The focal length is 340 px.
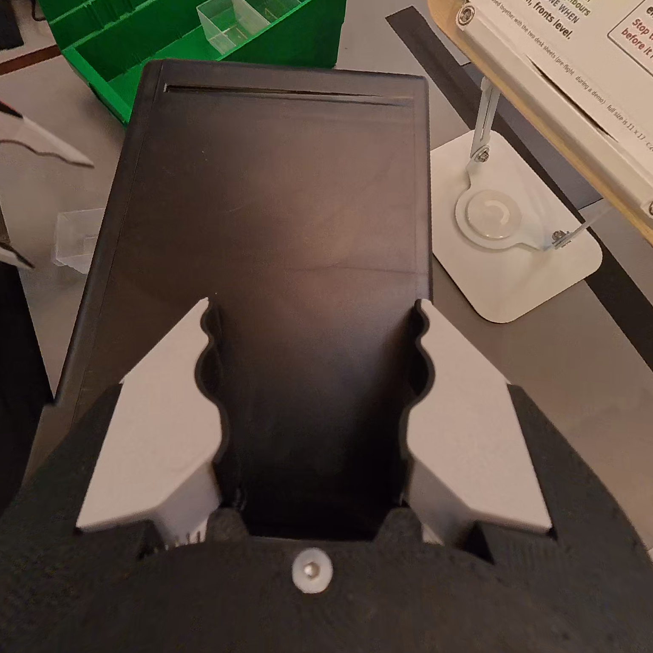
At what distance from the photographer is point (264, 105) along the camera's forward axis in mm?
182

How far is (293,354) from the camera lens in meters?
0.14

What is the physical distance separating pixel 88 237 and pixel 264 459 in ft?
1.33

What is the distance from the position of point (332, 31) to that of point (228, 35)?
0.16m

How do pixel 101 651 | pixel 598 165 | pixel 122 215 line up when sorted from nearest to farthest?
pixel 101 651, pixel 122 215, pixel 598 165

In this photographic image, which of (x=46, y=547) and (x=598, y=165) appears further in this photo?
(x=598, y=165)

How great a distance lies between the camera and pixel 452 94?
1.540 feet

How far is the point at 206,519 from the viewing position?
0.225ft

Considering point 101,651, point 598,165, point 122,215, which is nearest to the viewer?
point 101,651

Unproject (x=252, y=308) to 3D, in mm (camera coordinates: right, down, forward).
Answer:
(-32, -8, 148)

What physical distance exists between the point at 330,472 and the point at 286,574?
83 mm

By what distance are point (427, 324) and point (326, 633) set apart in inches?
3.54

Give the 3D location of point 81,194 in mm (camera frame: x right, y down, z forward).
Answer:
(-303, -162, 417)

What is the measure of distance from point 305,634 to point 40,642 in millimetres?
35

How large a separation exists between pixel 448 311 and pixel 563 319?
12.3 centimetres

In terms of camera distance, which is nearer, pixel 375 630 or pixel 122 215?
pixel 375 630

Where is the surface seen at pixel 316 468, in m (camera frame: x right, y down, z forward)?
(-0.004, 0.054, 0.128)

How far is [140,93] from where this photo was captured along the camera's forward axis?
184 millimetres

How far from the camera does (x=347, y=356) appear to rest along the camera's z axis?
0.462 ft

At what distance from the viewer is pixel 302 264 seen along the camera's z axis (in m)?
0.15

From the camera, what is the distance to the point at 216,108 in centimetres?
18.1

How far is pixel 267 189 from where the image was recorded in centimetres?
16.6

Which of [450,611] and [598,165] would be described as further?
[598,165]
